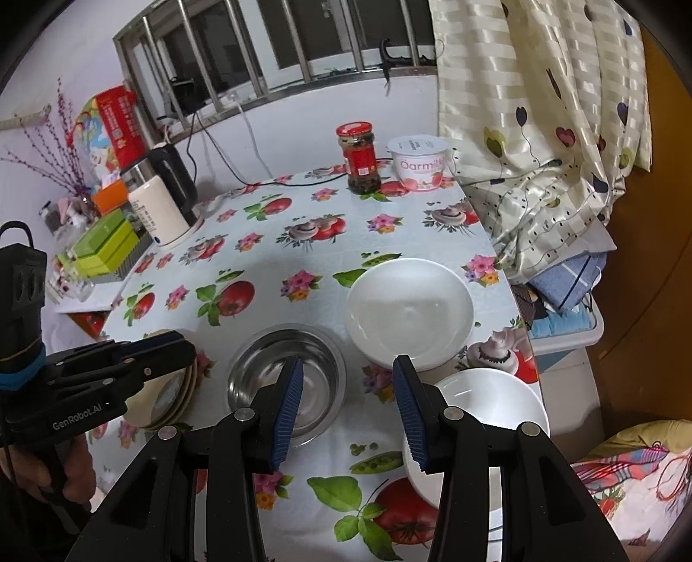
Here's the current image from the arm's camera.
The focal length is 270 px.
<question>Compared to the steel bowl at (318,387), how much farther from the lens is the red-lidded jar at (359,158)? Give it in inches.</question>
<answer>6.7</answer>
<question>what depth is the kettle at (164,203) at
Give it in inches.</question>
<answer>18.8</answer>
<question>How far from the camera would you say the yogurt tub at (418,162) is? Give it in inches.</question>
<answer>16.2</answer>
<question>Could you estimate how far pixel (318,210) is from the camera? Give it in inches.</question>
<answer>19.1</answer>
